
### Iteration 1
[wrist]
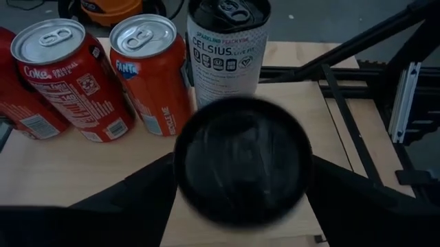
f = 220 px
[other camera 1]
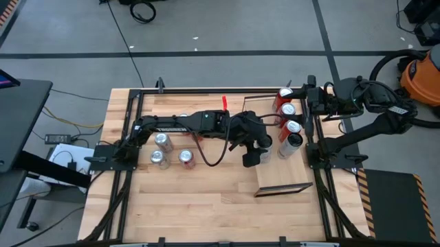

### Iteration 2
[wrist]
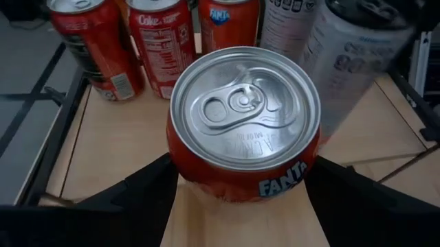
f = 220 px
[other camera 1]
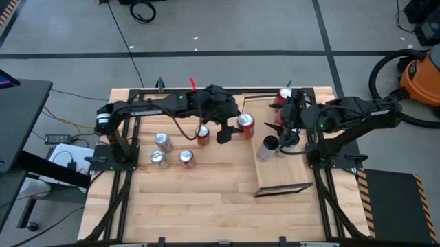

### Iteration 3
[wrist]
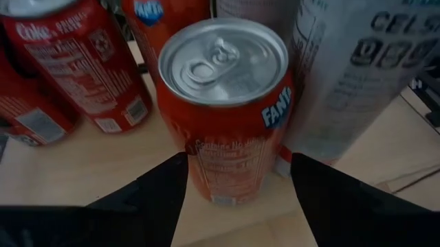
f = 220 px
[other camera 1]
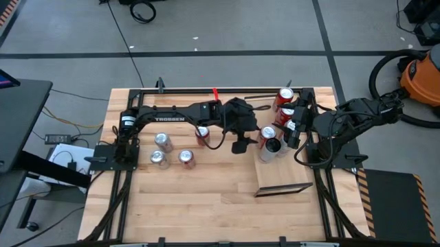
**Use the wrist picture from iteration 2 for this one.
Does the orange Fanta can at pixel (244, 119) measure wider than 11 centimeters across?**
nope

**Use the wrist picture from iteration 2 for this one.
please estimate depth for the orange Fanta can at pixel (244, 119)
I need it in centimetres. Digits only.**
8.0

